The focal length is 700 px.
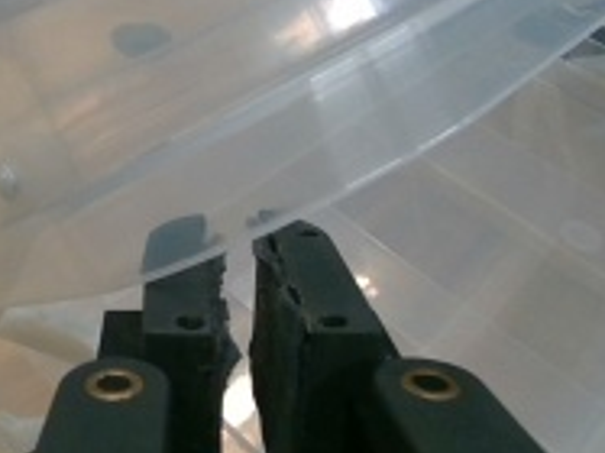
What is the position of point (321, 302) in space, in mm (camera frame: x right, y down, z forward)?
(2, 9, 88)

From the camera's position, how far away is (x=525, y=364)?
1.317 feet

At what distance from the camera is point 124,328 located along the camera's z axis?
0.298 feet

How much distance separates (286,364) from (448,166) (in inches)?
16.86

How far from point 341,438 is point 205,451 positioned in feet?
0.053

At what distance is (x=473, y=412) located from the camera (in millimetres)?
74

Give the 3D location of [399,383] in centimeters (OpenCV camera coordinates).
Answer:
(1.0, 1.7, 7.8)

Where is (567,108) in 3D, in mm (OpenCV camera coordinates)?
(194, -89, 577)

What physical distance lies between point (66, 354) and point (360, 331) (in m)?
0.273

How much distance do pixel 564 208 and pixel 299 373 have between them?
17.58 inches

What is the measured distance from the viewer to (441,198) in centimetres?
47.7

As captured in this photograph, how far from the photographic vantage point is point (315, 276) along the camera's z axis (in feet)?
0.307

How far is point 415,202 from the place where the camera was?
0.469m

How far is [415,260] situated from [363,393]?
360 mm

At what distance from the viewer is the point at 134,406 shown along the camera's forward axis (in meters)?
0.069

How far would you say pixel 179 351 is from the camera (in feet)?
0.264

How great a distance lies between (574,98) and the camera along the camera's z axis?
58.8 centimetres
